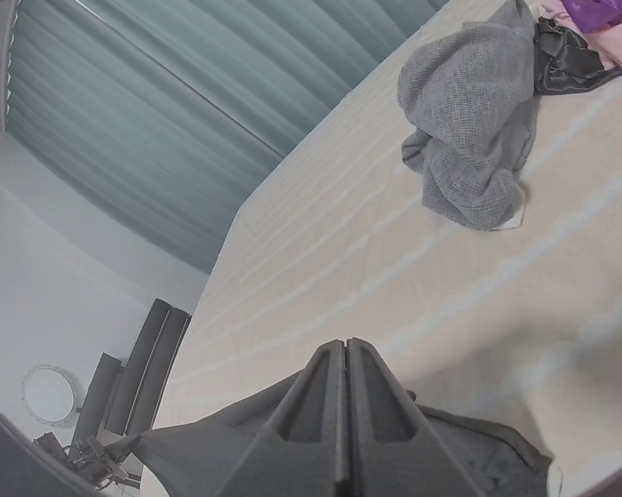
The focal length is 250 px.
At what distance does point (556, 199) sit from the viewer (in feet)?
0.490

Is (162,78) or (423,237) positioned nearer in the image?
(423,237)

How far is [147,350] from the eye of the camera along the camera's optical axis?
1.863 meters

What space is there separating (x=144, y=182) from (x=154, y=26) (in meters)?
1.114

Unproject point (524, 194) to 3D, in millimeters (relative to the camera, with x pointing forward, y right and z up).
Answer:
(172, 185, 42)

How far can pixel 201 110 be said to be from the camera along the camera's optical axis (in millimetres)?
1342

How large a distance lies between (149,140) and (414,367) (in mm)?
1946

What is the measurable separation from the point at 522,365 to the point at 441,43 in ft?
0.963

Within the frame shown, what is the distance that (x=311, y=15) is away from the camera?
3.079ft

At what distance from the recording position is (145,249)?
221.8 cm

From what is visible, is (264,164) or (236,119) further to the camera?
(264,164)

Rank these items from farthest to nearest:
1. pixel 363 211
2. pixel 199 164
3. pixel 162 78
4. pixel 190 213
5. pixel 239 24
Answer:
1. pixel 190 213
2. pixel 199 164
3. pixel 162 78
4. pixel 239 24
5. pixel 363 211

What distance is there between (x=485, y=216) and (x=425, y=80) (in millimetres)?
156

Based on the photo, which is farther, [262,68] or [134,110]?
[134,110]

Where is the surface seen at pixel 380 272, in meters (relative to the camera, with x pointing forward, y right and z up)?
(0.290, 0.080, -0.029)

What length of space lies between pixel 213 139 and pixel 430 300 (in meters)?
1.623

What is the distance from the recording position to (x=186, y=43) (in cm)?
106.3

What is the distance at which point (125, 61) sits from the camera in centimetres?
110.4

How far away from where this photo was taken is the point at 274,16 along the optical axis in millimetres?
953

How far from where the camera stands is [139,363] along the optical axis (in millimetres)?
1769

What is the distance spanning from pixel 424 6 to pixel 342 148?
104.7cm

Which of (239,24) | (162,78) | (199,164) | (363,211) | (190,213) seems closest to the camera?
(363,211)

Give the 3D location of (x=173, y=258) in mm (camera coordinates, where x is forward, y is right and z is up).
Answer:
(2401, -1355, -128)
